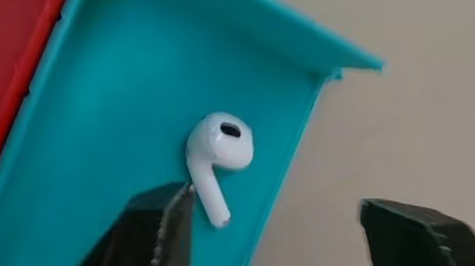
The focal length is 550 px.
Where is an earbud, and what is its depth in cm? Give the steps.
Location: (220, 148)
Edge pixels: (200, 200), (232, 116)
Apparent size = √((232 − 200)² + (200 − 116)²) = 90 px
Physical size ≈ 2.4 cm
Depth = focal length × physical size / apparent size = 550 × 2.4 / 90 = 14.7 cm
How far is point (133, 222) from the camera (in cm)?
7.9
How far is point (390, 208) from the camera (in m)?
0.093
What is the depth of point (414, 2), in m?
0.172
